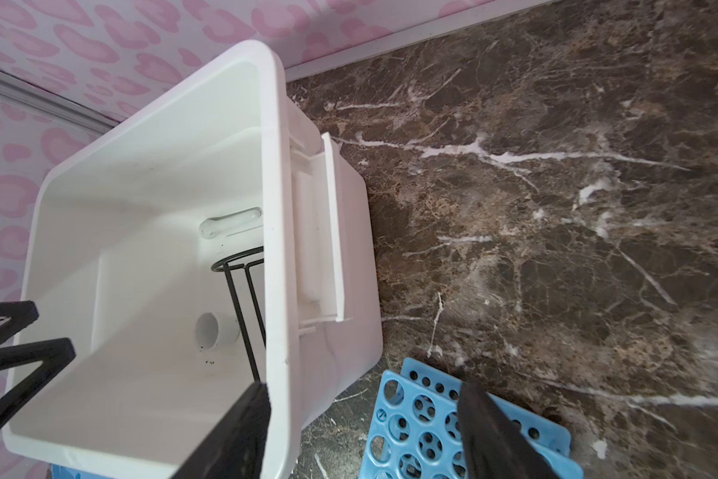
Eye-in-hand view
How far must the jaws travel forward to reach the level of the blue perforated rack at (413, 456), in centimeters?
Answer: 6.0 cm
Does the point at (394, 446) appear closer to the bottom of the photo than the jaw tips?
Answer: yes
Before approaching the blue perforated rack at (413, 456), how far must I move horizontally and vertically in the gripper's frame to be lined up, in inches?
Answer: 1.5 in to the right, then 5.7 in down
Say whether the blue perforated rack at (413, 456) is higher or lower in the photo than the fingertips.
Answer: lower
